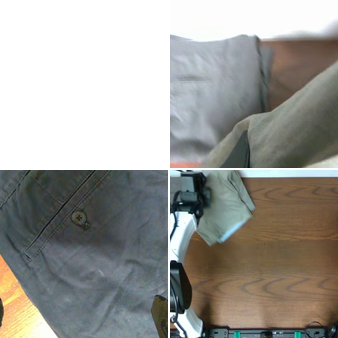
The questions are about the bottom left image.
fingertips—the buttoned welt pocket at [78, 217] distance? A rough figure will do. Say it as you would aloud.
Ten centimetres
